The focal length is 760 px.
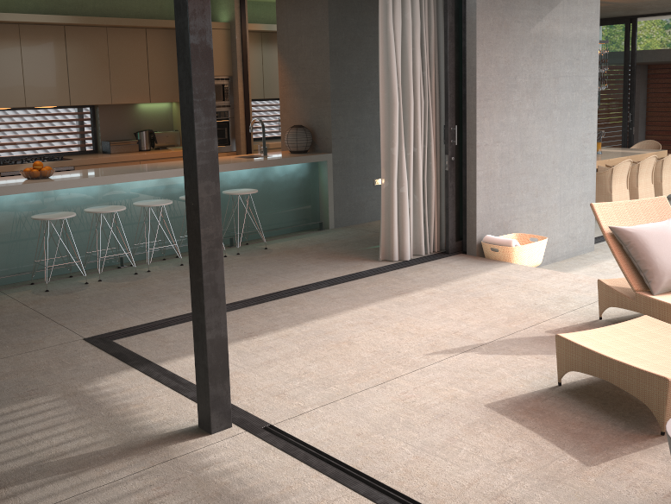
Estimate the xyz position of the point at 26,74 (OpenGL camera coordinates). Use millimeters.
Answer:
(-3566, 2045, -8737)

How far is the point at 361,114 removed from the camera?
30.1ft

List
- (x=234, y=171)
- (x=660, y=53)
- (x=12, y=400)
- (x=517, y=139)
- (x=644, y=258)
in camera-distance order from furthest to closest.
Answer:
(x=660, y=53) → (x=234, y=171) → (x=517, y=139) → (x=644, y=258) → (x=12, y=400)

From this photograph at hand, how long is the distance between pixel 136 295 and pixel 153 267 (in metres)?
1.00

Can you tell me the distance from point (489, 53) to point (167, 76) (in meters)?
4.55

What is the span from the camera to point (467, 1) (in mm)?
7092

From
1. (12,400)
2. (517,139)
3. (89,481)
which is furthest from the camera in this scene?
(517,139)

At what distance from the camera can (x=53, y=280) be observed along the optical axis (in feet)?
22.9

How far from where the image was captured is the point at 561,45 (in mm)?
8004

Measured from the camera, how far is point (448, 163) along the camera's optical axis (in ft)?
24.2

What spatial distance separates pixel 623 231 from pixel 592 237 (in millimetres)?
3823

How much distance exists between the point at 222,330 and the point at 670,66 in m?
17.7

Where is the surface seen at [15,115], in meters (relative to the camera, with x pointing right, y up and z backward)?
(-3.90, 1.66, -9.25)

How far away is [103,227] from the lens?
7.41 metres

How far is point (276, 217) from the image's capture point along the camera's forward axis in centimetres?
876

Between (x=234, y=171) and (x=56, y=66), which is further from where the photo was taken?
(x=56, y=66)

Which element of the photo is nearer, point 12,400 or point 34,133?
point 12,400

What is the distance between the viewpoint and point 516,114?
301 inches

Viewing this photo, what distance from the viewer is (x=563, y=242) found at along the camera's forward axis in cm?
854

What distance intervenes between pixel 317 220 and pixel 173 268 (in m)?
2.34

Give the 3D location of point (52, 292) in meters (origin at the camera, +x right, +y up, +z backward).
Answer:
(-2.42, -0.34, -6.60)

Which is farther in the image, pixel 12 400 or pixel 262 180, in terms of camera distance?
pixel 262 180

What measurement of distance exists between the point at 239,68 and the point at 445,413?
724cm
